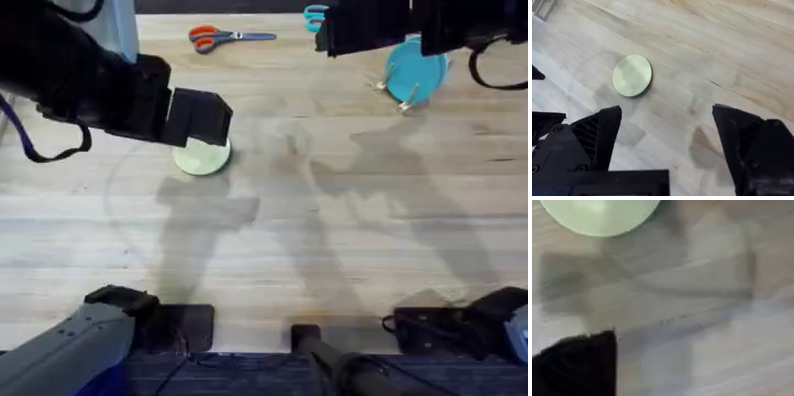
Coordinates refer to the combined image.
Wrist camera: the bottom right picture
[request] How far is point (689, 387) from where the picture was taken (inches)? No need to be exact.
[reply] Approx. 17 inches.
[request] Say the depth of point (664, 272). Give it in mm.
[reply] Approx. 411 millimetres.
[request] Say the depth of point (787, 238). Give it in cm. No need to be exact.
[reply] Approx. 43 centimetres.
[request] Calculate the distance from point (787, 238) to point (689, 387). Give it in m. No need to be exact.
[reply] Approx. 0.17 metres.
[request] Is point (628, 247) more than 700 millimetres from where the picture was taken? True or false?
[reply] False.
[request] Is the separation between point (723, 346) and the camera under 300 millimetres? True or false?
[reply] False.
